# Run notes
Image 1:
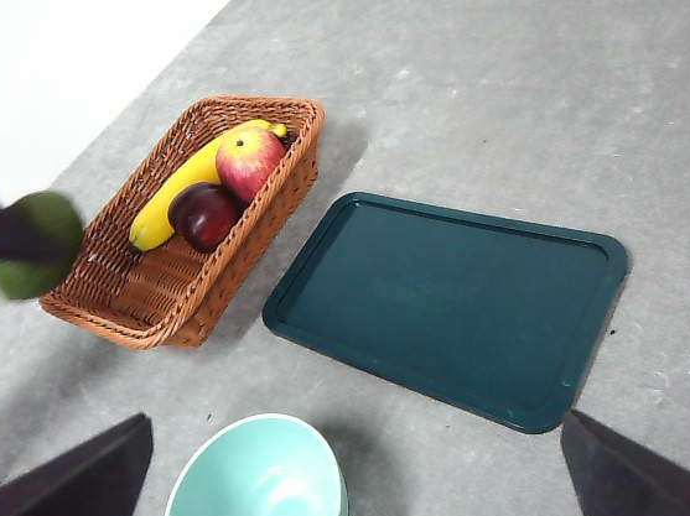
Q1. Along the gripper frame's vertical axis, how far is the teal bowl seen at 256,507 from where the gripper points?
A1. A correction of 208mm down.

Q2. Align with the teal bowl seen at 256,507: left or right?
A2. Left.

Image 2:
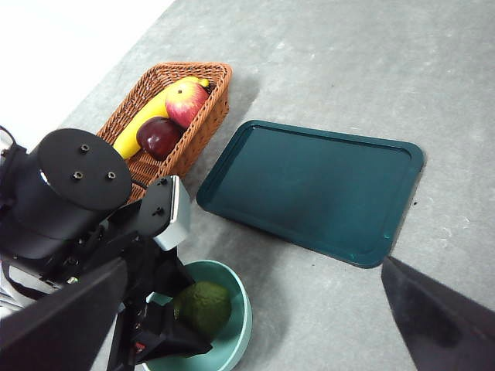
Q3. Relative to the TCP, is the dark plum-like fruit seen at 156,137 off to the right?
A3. No.

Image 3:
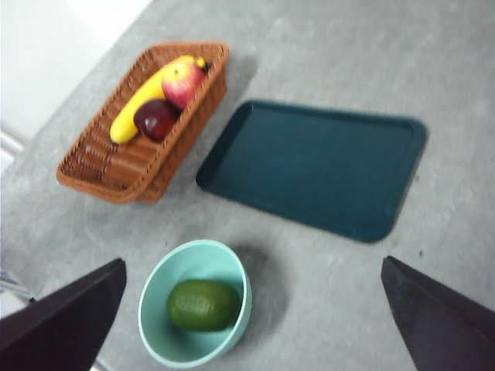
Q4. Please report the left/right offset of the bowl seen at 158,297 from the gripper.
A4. It's 100mm to the left.

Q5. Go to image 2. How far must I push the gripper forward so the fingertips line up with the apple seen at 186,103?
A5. That'd be 427mm.

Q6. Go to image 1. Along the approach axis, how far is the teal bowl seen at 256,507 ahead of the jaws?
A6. Estimated 206mm.

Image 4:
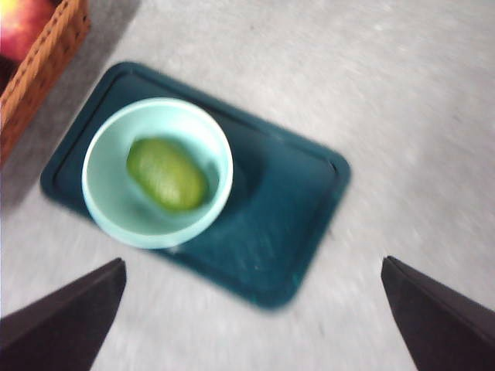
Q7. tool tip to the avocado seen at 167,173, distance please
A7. The gap is 177mm.

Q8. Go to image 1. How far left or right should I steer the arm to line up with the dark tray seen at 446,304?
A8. Looks like 70mm to the right.

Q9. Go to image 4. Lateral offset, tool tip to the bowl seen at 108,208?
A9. 118mm to the left to line up with the bowl seen at 108,208.

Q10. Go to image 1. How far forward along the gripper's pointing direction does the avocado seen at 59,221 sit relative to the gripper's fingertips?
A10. 285mm in the pointing direction.

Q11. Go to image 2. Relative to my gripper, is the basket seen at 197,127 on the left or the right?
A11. Left for the basket seen at 197,127.

